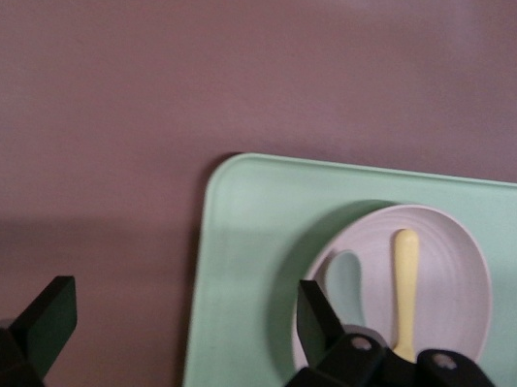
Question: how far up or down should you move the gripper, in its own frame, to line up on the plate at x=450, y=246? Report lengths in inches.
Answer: Shift 1.3 inches down.

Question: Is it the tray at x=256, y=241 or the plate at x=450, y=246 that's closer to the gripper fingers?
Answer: The tray.

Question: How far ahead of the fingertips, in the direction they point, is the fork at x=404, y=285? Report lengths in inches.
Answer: 6.3 inches more.

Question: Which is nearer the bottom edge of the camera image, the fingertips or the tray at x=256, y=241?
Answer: The fingertips are closer to the bottom edge than the tray at x=256, y=241.

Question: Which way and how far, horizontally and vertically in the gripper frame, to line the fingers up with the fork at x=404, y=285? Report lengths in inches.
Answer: You'd move 7.1 inches right and 2.5 inches down.

